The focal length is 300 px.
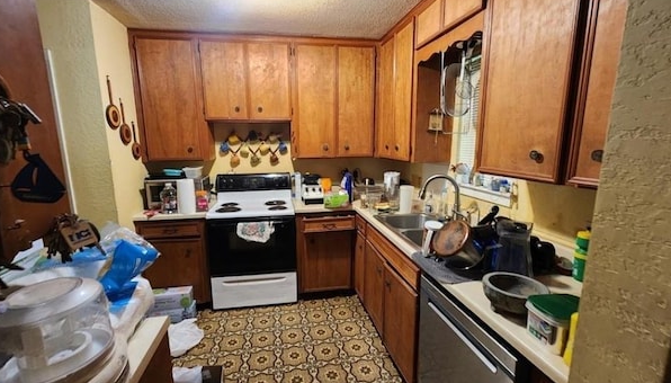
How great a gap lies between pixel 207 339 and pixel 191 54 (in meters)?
2.29

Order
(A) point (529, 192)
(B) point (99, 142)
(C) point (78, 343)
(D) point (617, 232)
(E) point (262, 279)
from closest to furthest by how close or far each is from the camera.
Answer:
(D) point (617, 232) < (C) point (78, 343) < (A) point (529, 192) < (B) point (99, 142) < (E) point (262, 279)

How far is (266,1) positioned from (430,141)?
1.50m

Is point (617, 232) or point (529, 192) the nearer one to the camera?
point (617, 232)

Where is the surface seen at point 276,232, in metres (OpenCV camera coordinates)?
(-0.50, 0.35, 2.52)

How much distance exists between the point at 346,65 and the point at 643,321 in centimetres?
268

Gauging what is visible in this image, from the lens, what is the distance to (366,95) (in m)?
2.86

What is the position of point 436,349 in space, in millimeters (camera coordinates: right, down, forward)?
(466, 736, 1413)

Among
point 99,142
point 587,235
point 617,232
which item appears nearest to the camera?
point 617,232

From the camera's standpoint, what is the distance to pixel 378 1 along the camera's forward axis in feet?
6.67

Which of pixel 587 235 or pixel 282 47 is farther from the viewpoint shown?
pixel 282 47

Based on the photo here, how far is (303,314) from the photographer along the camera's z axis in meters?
2.54

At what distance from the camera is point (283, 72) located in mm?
2684

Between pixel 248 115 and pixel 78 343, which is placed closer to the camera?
pixel 78 343

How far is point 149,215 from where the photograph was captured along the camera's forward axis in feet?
7.76

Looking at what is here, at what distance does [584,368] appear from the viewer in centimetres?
61

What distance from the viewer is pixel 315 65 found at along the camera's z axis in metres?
2.73

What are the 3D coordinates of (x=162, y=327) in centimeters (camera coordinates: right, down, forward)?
(-58, 45, 99)

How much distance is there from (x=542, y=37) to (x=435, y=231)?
0.90 m

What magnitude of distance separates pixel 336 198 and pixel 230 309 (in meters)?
1.33

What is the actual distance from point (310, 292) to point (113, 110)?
6.94ft

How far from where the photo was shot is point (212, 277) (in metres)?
2.52

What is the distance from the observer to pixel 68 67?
1933 mm
